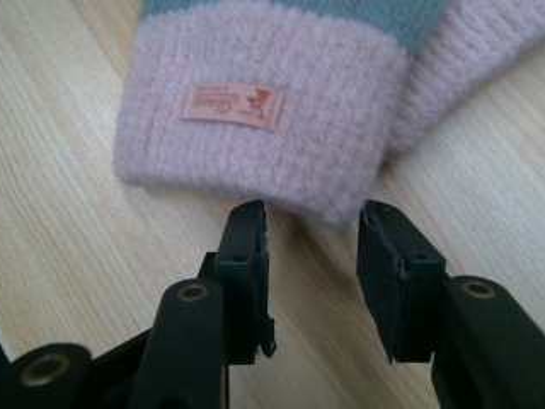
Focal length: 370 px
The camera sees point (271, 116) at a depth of 0.099 m.
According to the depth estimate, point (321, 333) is 0.111 m from the camera.
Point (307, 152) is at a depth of 0.098 m.
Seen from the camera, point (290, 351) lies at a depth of 0.112 m.
